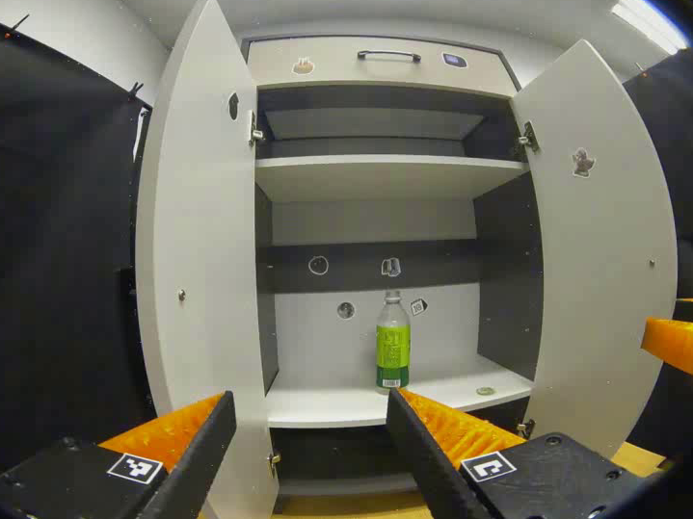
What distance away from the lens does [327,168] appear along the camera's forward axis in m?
0.467

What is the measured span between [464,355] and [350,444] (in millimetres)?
382

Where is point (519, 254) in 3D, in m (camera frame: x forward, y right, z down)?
(0.520, 0.329, -0.010)

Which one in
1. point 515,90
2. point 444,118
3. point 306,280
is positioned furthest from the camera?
point 306,280

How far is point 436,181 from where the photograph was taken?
55.2cm

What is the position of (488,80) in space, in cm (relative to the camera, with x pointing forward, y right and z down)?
(45.5, 28.7, -38.7)

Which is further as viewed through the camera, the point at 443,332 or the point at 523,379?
the point at 443,332

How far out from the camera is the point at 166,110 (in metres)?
0.177

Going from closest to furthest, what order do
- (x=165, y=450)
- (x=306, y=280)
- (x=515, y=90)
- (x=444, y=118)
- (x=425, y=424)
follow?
(x=165, y=450) → (x=425, y=424) → (x=515, y=90) → (x=444, y=118) → (x=306, y=280)

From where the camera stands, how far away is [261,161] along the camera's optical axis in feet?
1.431

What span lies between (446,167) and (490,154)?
188 millimetres

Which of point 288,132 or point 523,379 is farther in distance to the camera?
point 288,132

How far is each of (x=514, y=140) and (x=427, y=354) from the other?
58.9 centimetres

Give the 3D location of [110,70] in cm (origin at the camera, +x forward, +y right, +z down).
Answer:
(85.6, -107.8, -103.7)

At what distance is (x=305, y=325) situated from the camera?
70.2 centimetres

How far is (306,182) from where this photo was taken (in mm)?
535

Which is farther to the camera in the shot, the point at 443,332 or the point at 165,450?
the point at 443,332

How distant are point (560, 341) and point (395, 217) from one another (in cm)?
49.1

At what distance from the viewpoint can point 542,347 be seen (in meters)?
0.422

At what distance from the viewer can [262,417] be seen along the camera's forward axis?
0.404m

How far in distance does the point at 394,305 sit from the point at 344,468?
402 millimetres

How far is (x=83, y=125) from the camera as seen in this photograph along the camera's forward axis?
0.556 meters

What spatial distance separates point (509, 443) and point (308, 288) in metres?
0.641
